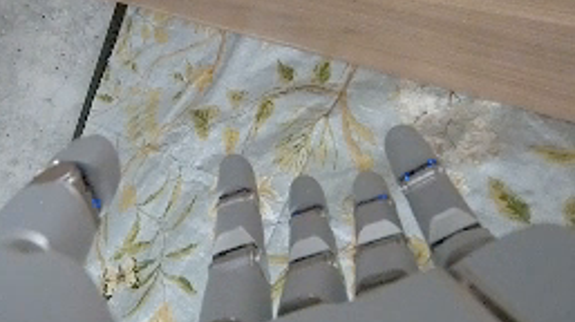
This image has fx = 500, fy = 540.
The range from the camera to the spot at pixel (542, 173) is 0.477 m.
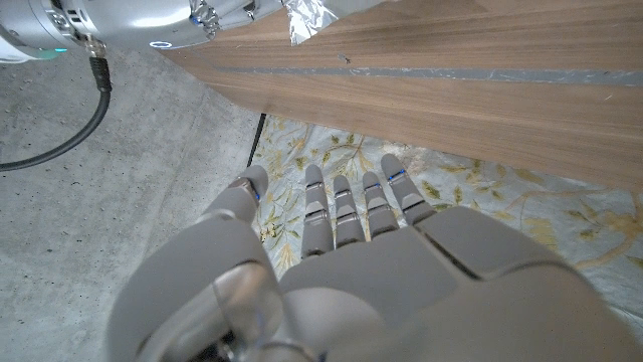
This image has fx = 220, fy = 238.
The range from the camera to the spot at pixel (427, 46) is 0.244 m.
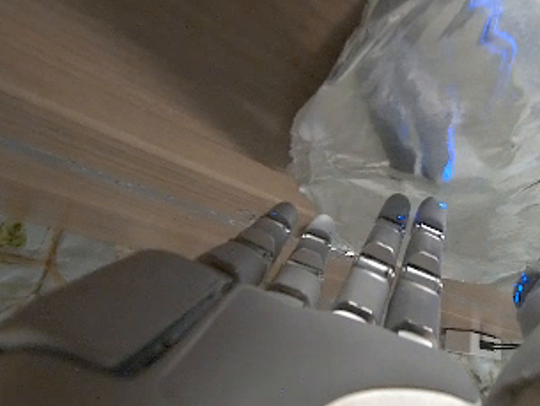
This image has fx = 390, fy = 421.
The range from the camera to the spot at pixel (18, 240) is 0.500 m.
